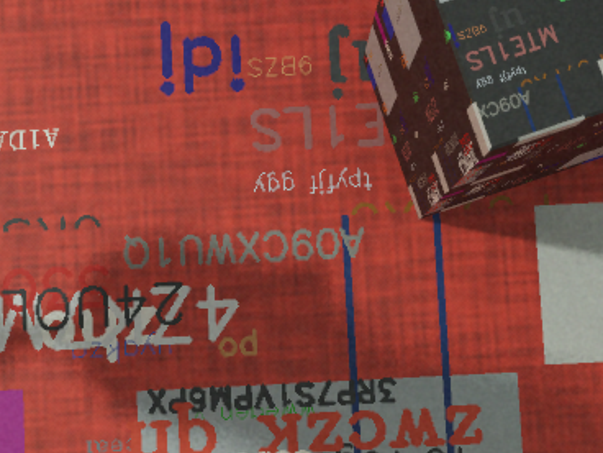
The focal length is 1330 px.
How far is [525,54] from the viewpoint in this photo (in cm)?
31.5

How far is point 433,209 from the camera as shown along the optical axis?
0.451 meters

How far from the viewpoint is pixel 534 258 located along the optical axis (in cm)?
48.0

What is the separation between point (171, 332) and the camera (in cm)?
47.6

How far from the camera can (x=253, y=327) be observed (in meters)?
0.477

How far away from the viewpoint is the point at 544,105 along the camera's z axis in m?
0.314

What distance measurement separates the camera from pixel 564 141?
360mm

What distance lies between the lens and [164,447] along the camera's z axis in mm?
472
